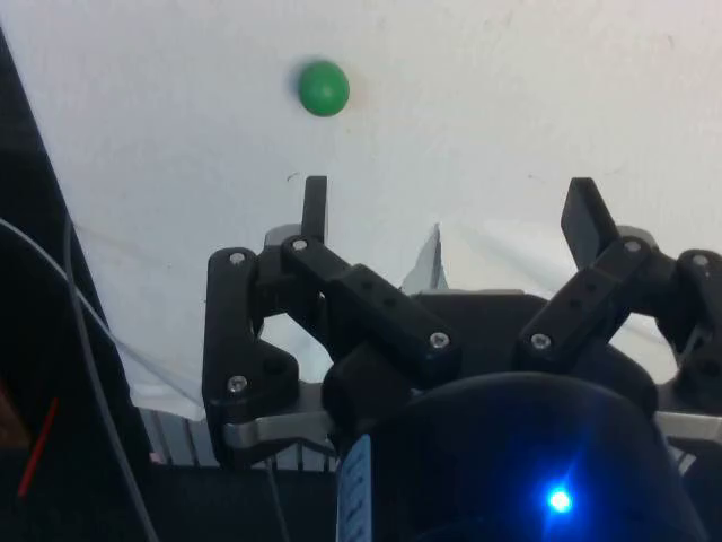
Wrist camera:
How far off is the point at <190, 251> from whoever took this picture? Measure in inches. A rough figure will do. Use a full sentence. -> In this image, the depth of the point at <190, 251> is roughly 29 inches.
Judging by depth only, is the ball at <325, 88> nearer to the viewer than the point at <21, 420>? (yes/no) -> Yes.
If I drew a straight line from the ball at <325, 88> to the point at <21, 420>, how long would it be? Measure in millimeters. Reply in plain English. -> Straight-line distance, the ball at <325, 88> to the point at <21, 420>: 794 millimeters.
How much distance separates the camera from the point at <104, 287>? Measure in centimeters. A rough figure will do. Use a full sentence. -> In this image, the depth of the point at <104, 287> is roughly 78 centimeters.
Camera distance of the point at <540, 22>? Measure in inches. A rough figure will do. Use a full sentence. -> Along the camera's viewing axis, the point at <540, 22> is 21 inches out.
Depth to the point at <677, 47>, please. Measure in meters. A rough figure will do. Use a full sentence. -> The distance between the lens and the point at <677, 47> is 0.55 meters.
